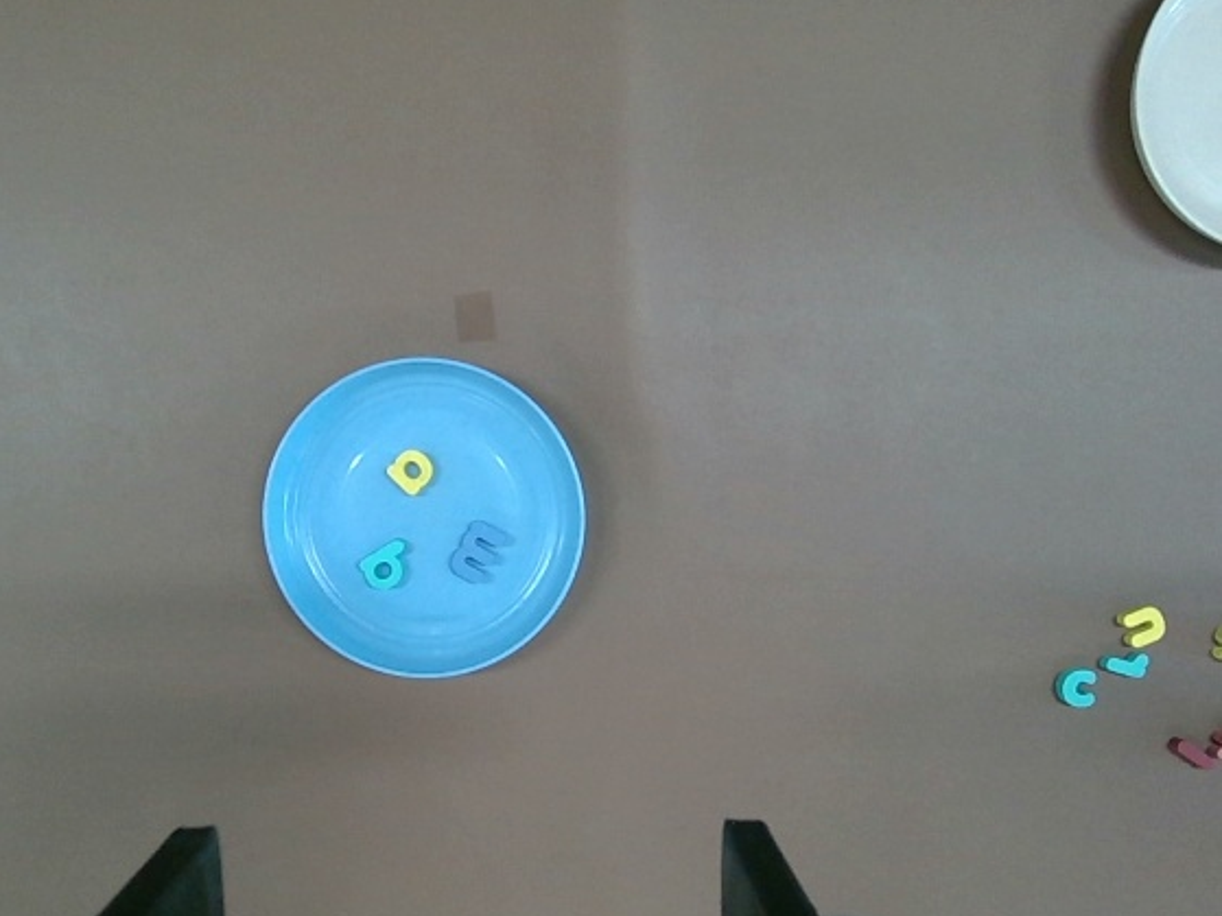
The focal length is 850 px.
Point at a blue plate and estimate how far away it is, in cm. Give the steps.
Position in the image: (315, 576)
Opposite edges: (263, 519), (586, 519)
Apparent size = 586 - 263 = 323 px
Physical size: about 19.9 cm
Distance = focal length * physical size / apparent size = 850 * 19.9 / 323 = 52.4 cm
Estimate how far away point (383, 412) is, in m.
0.53
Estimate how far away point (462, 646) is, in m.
0.54
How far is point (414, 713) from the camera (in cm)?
55.6
